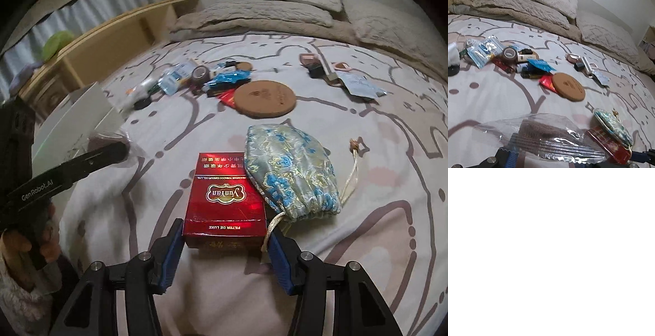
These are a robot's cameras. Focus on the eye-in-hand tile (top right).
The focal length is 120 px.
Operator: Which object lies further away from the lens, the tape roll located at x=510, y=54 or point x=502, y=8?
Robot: point x=502, y=8
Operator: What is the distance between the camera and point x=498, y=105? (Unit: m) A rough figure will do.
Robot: About 0.20 metres.
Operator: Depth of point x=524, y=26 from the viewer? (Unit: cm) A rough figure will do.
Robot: 65 centimetres from the camera.
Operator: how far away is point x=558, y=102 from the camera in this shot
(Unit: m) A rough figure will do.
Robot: 0.26 metres, roughly.
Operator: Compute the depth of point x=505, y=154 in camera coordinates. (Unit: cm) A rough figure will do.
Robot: The camera is 8 centimetres from point x=505, y=154.
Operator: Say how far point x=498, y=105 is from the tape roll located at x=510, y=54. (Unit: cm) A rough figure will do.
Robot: I get 16 centimetres.
